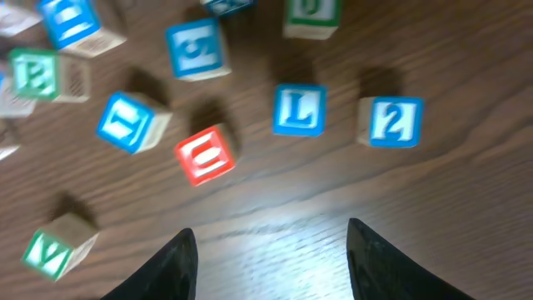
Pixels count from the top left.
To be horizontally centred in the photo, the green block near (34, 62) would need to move right.
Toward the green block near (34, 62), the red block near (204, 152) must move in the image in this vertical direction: up.
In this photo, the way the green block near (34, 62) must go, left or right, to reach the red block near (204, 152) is right.
